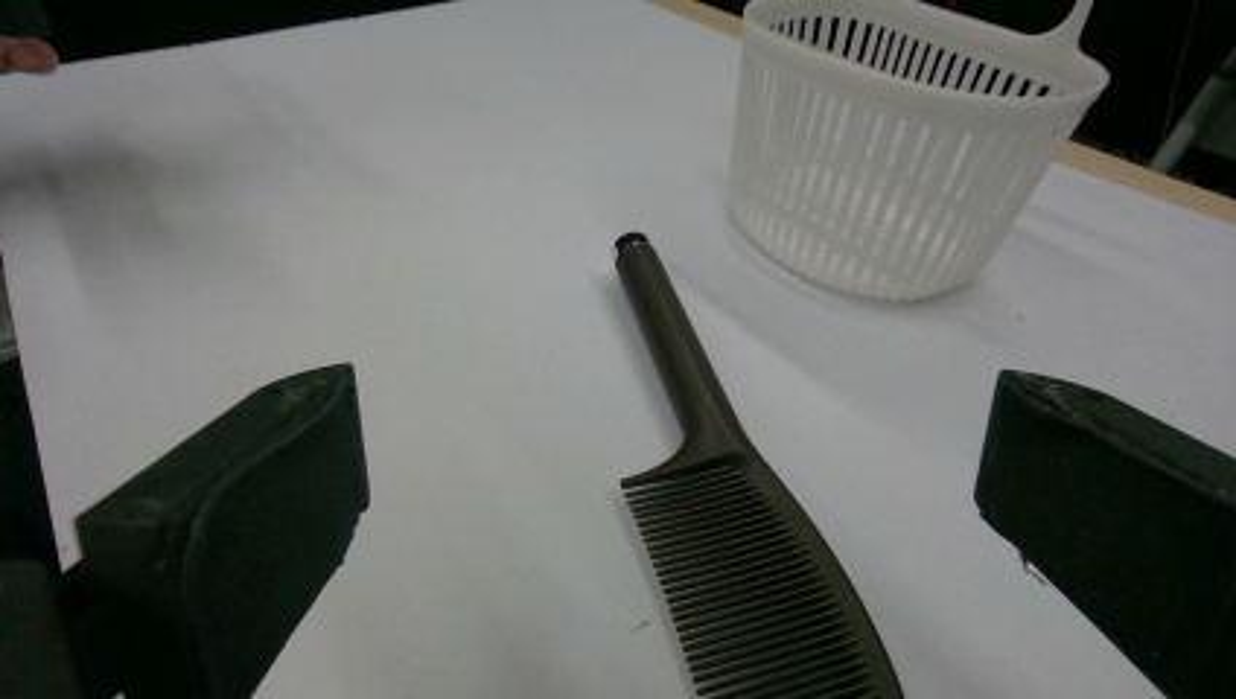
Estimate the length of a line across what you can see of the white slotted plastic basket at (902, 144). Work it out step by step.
True size ≈ 12.7 cm
Edge pixels: (733, 151), (1059, 151)
Size in the image = 1059 - 733 = 326 px
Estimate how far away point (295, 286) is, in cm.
27.3
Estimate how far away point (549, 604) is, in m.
0.178
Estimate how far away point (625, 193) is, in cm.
33.7
